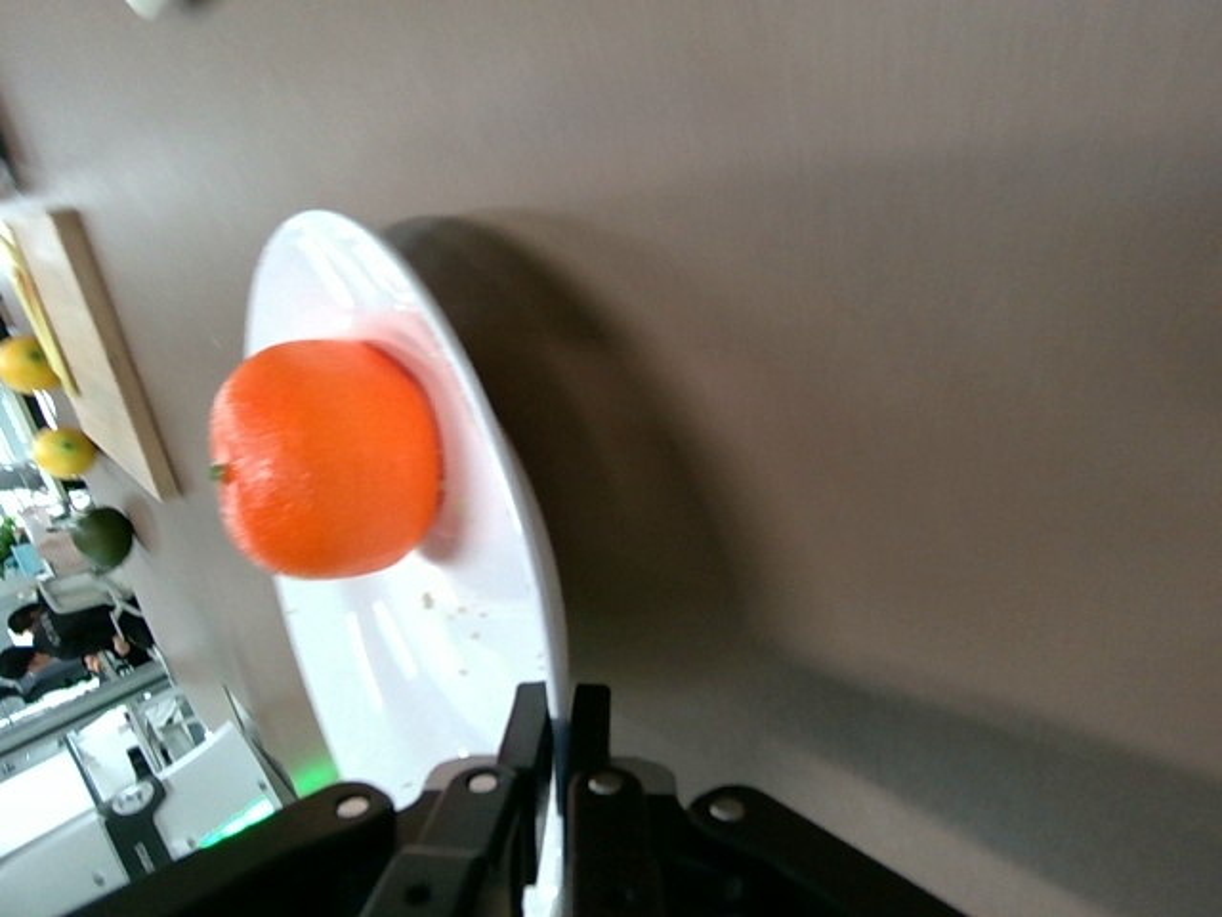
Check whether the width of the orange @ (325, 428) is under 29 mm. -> No.
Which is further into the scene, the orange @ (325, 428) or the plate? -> The plate.
